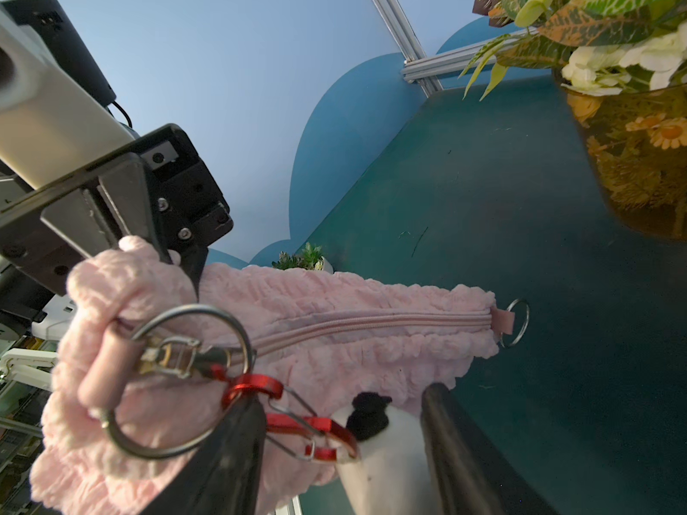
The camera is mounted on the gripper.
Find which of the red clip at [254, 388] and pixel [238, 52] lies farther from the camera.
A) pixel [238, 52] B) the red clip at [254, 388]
A
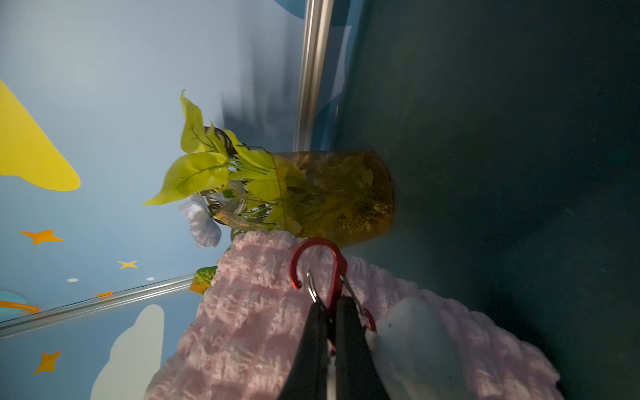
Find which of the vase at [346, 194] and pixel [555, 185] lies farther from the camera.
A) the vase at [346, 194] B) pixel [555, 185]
A
